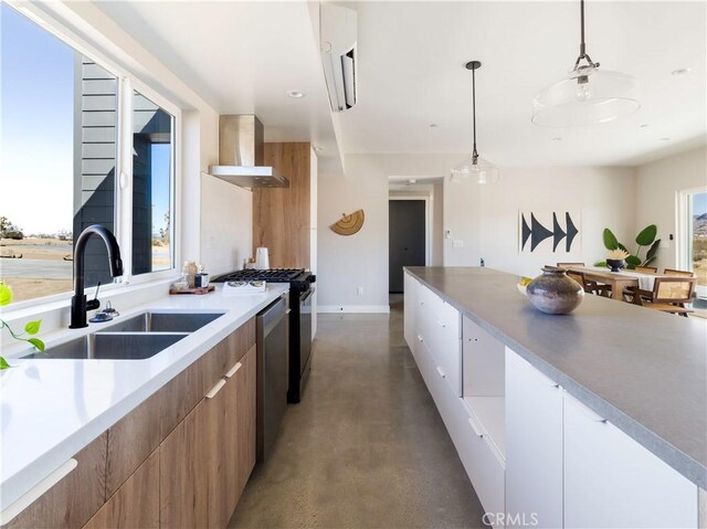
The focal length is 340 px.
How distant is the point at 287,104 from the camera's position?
2.79 meters

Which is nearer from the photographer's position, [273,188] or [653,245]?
[273,188]

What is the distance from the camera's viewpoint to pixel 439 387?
2.17m

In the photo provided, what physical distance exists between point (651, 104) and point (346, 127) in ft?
11.3

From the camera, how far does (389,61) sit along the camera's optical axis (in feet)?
9.28

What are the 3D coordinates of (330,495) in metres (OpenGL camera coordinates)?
(-0.11, -1.09, -1.62)

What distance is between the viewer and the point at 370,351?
12.4 ft

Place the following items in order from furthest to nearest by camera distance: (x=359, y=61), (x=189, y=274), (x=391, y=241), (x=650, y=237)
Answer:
1. (x=391, y=241)
2. (x=650, y=237)
3. (x=359, y=61)
4. (x=189, y=274)

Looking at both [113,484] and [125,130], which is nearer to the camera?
[113,484]

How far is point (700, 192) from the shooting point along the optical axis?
18.0ft

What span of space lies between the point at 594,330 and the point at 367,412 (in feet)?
5.35

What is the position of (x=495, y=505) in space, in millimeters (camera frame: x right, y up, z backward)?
(521, -885, -1262)

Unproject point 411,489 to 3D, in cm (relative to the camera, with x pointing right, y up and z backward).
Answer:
(28, -108, -165)

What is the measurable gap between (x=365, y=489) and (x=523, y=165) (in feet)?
20.9

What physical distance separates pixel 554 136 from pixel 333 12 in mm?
4065

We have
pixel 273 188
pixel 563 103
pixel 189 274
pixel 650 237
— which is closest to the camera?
pixel 563 103

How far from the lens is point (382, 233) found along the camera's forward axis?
588 cm

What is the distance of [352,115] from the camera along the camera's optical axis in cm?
407

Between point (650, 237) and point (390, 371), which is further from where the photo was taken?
point (650, 237)

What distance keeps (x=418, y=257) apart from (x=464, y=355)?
683 cm

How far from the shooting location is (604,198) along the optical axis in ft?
21.5

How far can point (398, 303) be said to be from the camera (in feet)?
22.9

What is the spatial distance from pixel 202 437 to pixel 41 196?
123cm
